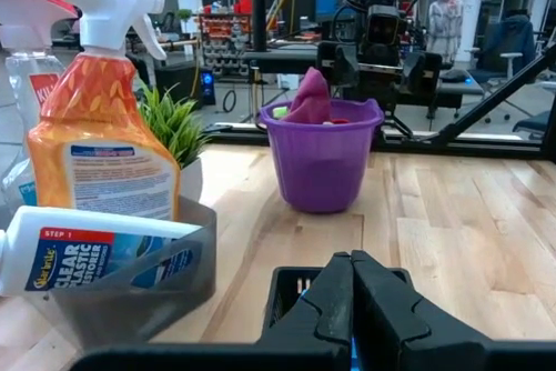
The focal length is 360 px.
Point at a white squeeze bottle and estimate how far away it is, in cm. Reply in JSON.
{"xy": [61, 248], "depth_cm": 24.7}
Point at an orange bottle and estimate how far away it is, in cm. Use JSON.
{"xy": [108, 171], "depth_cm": 28.4}
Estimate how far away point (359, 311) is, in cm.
8.7
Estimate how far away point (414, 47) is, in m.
0.553
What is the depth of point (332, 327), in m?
0.063
